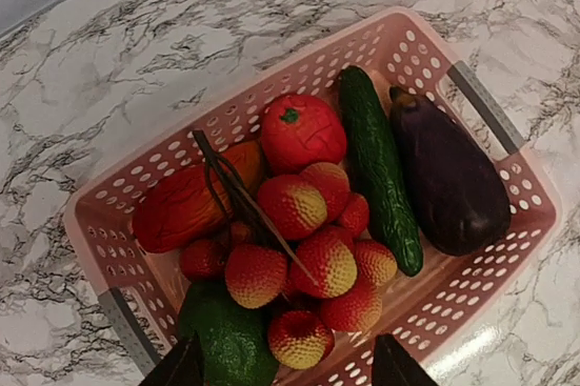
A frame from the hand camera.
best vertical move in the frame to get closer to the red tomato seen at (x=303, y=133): up
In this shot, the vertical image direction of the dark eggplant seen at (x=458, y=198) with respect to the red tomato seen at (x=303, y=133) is down.
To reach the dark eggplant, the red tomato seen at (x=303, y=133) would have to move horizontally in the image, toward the right.
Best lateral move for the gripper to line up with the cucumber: right.
